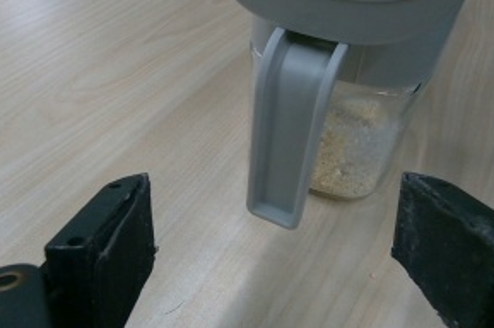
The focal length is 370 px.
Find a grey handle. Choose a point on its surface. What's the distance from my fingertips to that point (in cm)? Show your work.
Where the fingertips would meet: at (277, 193), depth ≈ 11.4 cm
Grey handle: at (303, 58), depth ≈ 10.9 cm
Forward = object depth - fingertip depth = 10.9 - 11.4 = -0.5 cm
Right of the fingertips ≈ 0.7 cm
Down from the fingertips ≈ -4.0 cm
Straight-line distance = sqrt(forward^2 + right^2 + down^2) = sqrt((-0.5)^2 + 0.7^2 + (-4.0)^2) = 4.1 cm
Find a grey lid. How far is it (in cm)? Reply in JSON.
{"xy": [364, 4], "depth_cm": 9.5}
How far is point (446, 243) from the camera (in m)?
0.08
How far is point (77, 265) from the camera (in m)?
0.06
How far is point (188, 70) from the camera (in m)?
0.26
